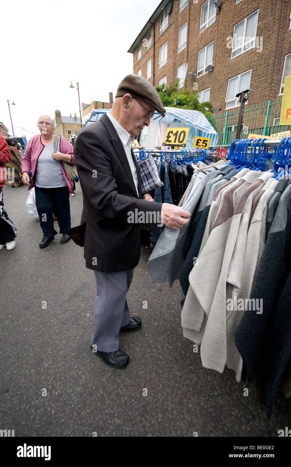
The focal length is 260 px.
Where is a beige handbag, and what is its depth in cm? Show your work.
Pixel: (66, 165)
Opposite edges: (54, 136), (74, 179)
Size in the image = √((74 - 54)² + (179 - 136)²) = 47 px
True size ≈ 55.4 cm
Depth = focal length · true size / size in the image = 260 · 55.4 / 47 = 306.5 cm
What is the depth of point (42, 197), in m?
3.073
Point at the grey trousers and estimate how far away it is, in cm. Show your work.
Pixel: (111, 309)
Opposite edges: (104, 351), (115, 272)
Size in the image = √((115 - 104)² + (351 - 272)²) = 80 px
True size ≈ 47.6 cm
Depth = focal length · true size / size in the image = 260 · 47.6 / 80 = 154.7 cm
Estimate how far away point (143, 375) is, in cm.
160.3
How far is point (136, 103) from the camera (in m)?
1.290
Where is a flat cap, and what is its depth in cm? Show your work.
Pixel: (140, 91)
Opposite edges: (122, 80), (165, 109)
Size in the image = √((165 - 122)² + (109 - 80)²) = 52 px
True size ≈ 25.2 cm
Depth = focal length · true size / size in the image = 260 · 25.2 / 52 = 126.0 cm
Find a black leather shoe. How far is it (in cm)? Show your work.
Pixel: (113, 358)
Opposite edges: (92, 352), (128, 362)
Size in the image = √((128 - 92)² + (362 - 352)²) = 37 px
True size ≈ 23.7 cm
Depth = focal length · true size / size in the image = 260 · 23.7 / 37 = 166.5 cm
